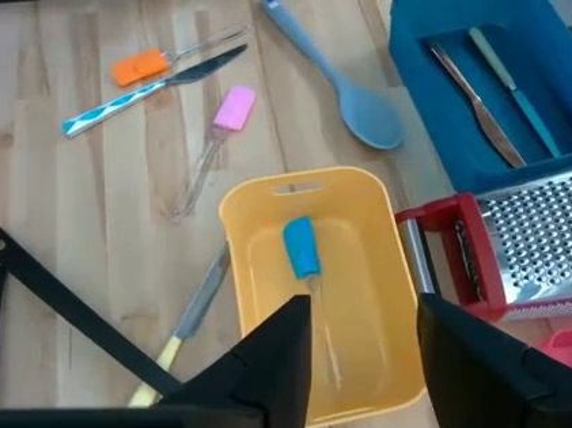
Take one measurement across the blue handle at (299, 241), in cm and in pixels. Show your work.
Real size ≈ 5.6 cm
Edges: (295, 219), (307, 276)
Apparent size = √((307 − 295)² + (276 − 219)²) = 58 px
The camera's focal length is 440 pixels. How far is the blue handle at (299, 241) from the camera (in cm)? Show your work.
Depth = focal length × real size ÷ apparent size = 440 × 5.6 ÷ 58 = 42.5 cm
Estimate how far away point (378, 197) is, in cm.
39.3
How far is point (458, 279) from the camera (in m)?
0.430
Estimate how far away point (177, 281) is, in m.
0.419
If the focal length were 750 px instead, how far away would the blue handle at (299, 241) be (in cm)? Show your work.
Depth = focal length × real size ÷ apparent size = 750 × 5.6 ÷ 58 = 72.4 cm
